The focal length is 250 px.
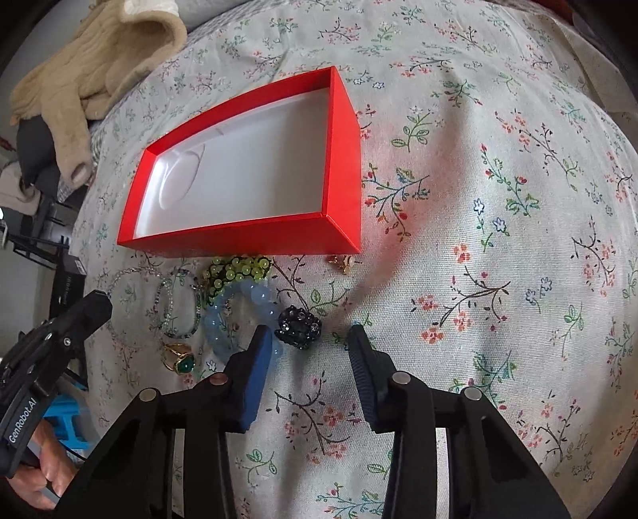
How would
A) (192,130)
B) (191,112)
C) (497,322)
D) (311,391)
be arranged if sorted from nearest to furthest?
(497,322)
(311,391)
(192,130)
(191,112)

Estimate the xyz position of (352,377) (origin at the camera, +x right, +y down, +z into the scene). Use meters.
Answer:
(0.022, 0.057, 0.122)

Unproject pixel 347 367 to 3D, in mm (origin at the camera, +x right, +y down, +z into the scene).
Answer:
(19, 52, 124)

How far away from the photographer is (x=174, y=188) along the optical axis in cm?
16.8

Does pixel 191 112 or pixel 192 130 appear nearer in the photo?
pixel 192 130

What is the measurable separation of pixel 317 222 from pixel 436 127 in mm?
122

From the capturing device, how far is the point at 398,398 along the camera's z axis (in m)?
0.069

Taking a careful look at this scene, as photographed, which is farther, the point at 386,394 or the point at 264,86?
the point at 264,86

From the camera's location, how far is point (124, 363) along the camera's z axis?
0.196 meters

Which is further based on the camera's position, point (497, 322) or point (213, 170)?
point (213, 170)

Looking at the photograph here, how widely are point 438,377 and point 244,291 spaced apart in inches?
4.96

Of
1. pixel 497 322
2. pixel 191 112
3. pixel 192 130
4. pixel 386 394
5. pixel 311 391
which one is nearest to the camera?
pixel 386 394

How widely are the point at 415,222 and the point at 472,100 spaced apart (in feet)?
0.385

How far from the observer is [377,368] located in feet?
0.279

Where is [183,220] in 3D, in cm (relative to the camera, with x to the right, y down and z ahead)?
(-8.8, -3.4, 15.0)

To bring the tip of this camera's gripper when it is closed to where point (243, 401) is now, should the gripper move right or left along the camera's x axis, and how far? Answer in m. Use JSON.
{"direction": "left", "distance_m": 0.023}

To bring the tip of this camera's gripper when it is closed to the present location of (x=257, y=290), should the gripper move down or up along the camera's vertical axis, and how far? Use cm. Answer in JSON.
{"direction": "up", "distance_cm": 2.4}

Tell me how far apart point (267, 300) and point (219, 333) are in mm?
51

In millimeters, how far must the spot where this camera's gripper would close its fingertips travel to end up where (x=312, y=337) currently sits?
1

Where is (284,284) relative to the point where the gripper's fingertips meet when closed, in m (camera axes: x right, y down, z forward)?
(-0.017, -0.028, 0.017)

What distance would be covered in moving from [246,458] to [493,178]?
0.239 meters

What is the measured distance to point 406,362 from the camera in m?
0.115

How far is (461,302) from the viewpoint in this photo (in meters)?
0.111

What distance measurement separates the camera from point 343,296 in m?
0.133

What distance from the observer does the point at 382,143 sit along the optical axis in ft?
0.475

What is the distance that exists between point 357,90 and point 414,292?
0.534ft

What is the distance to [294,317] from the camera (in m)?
0.132
